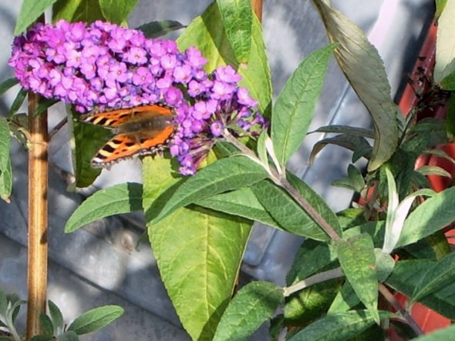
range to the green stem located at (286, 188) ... 57.9 centimeters
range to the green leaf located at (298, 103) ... 58.1 centimeters
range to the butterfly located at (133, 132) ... 59.4 centimeters
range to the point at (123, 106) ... 60.6 centimeters
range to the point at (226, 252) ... 59.5 centimeters
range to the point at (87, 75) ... 59.5 centimeters
